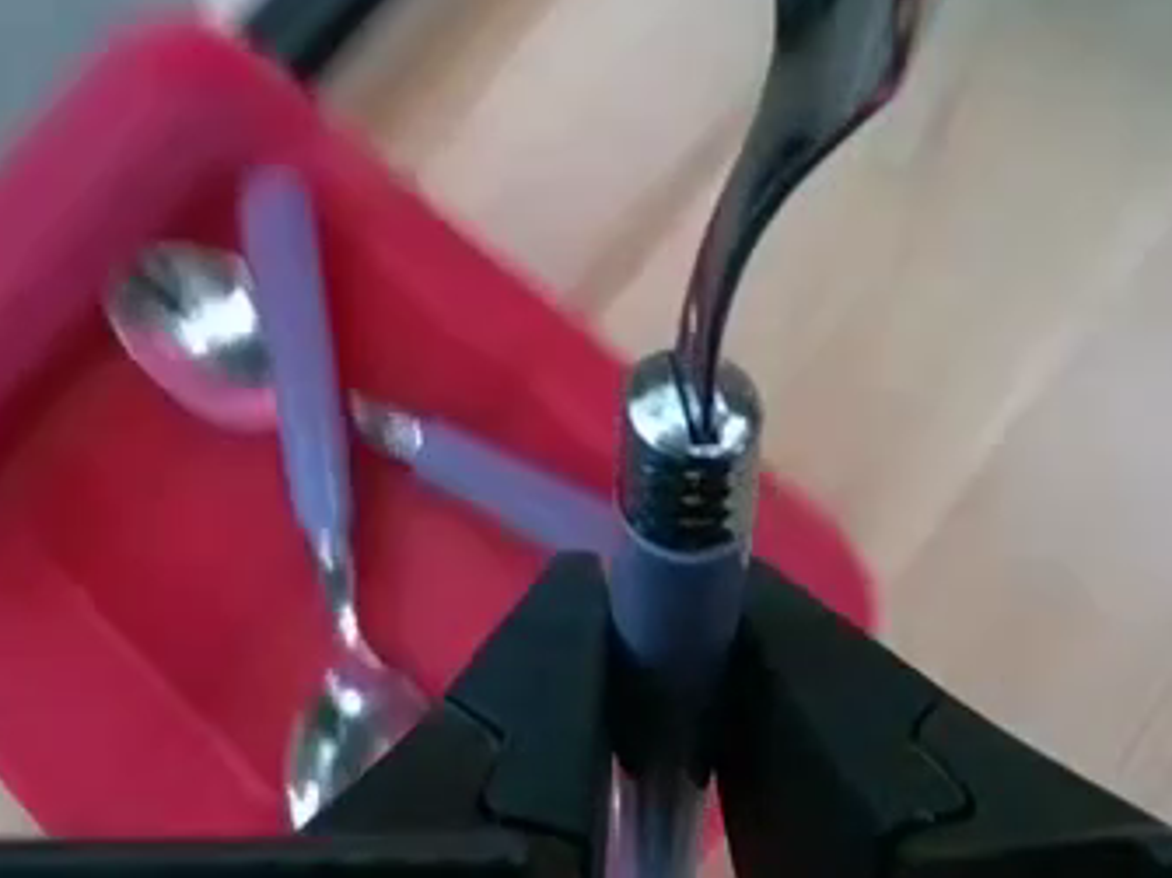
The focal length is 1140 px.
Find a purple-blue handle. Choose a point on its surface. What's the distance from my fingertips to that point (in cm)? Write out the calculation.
Where the fingertips would meet: at (668, 610), depth ≈ 11.0 cm
Purple-blue handle: at (281, 215), depth ≈ 25.3 cm
Forward = object depth − fingertip depth = 25.3 − 11.0 = 14.3 cm
Right of the fingertips ≈ -7.3 cm
Down from the fingertips ≈ -6.3 cm
Distance = √(forward² + right² + down²) = √(14.3² + (-7.3)² + (-6.3)²) = 17.2 cm
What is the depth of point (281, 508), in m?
0.265
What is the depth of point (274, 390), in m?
0.255
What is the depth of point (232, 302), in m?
0.257
